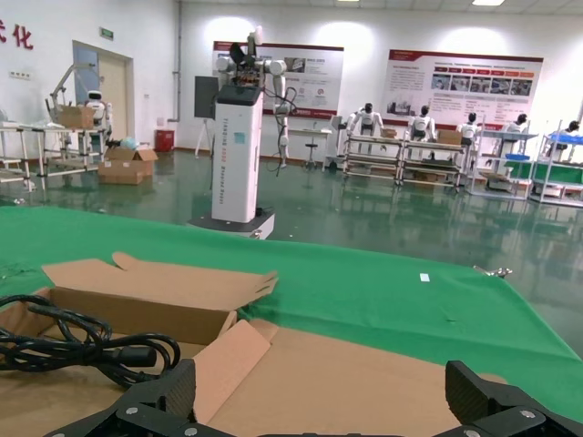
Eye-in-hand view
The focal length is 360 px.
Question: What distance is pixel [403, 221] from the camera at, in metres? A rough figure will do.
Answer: 3.98

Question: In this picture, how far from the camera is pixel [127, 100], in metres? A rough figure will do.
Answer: 6.17

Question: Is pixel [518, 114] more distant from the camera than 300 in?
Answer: no

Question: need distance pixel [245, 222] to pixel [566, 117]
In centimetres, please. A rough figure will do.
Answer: 608

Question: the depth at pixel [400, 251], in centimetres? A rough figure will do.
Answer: 312

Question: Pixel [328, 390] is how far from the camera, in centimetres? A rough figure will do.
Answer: 38

